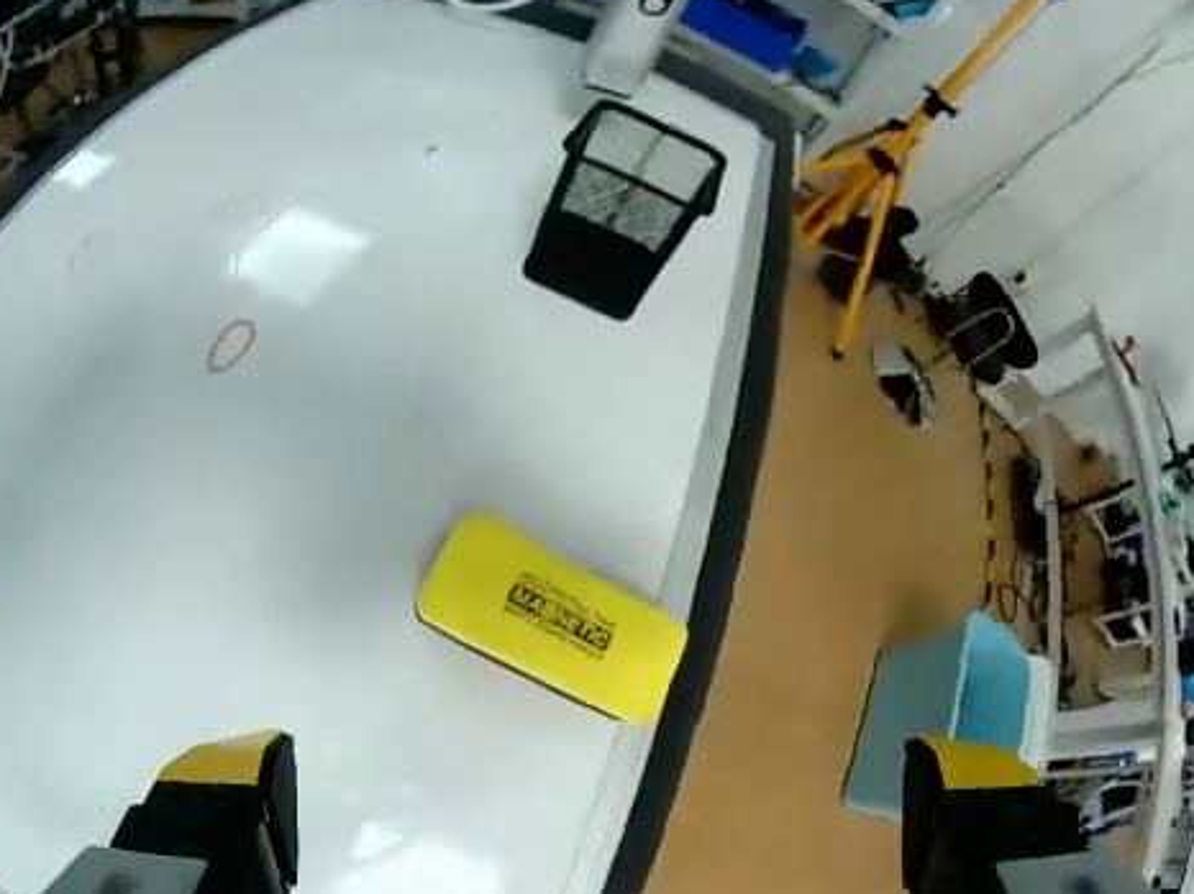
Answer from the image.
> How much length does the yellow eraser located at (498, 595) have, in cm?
10.7 centimeters
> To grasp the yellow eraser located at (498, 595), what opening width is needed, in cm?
4.8 centimeters
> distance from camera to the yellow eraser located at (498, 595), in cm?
20.6 centimeters
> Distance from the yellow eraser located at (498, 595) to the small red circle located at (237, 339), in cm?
19.3 centimeters
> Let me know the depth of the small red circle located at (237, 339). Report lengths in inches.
8.8 inches
